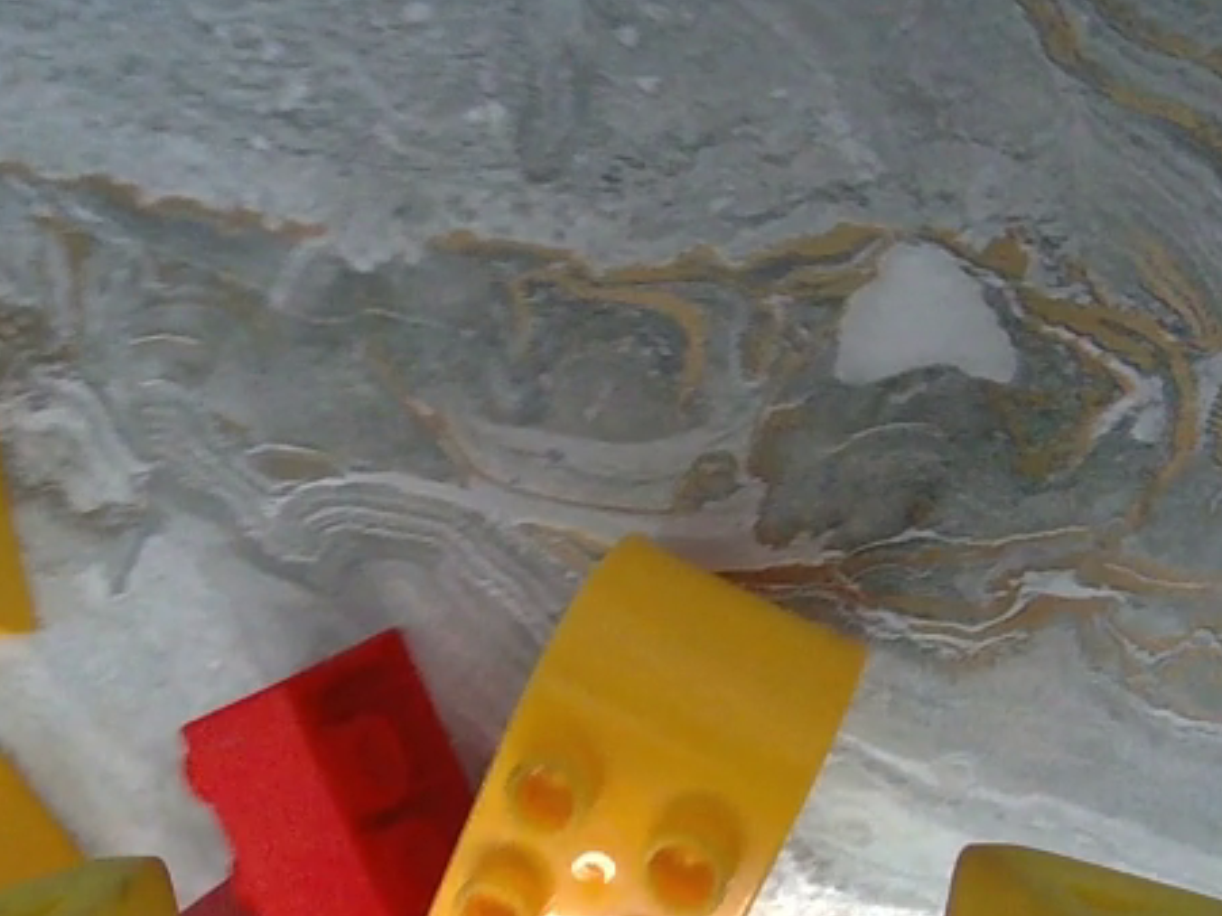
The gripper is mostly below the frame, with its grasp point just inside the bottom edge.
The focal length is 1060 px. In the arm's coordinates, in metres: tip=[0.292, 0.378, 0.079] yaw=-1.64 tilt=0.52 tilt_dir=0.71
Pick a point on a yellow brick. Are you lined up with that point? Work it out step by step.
Yellow brick: at (638, 808)
Going straight down, the gripper lands at: (638, 821)
Offset right in the picture ~ 0.000 m
Offset up in the picture ~ 0.001 m
Picture right, in the arm's axes = (cos(yaw), sin(yaw)) = (cos(-1.64), sin(-1.64)) = (-0.069, -0.998)
Picture up, in the arm's axes = (-sin(yaw), cos(yaw)) = (0.998, -0.069)
Move = offset right * picture right + offset up * picture up = 0.000 * (-0.069, -0.998) + 0.001 * (0.998, -0.069) = (0.001, 0.000) m
Target = tip + move = (0.292, 0.378) + (0.001, 0.000) = (0.293, 0.378) m
Distance to move = sqrt(0.001**2 + 0.000**2) = 0.001 m
Lined up (within 0.02 m)? 0.001 < 0.02, so yes
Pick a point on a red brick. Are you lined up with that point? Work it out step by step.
Red brick: at (350, 895)
Going straight down, the gripper lands at: (638, 821)
Offset right in the picture ~ -0.040 m
Offset up in the picture ~ -0.017 m
Picture right, in the arm's axes = (cos(yaw), sin(yaw)) = (cos(-1.64), sin(-1.64)) = (-0.069, -0.998)
Picture up, in the arm's axes = (-sin(yaw), cos(yaw)) = (0.998, -0.069)
Move = offset right * picture right + offset up * picture up = -0.040 * (-0.069, -0.998) + (-0.017) * (0.998, -0.069) = (-0.014, 0.041) m
Target = tip + move = (0.292, 0.378) + (-0.014, 0.041) = (0.278, 0.419) m
Distance to move = sqrt((-0.014)**2 + 0.041**2) = 0.043 m
Lined up (within 0.02 m)? 0.043 >= 0.02, so no
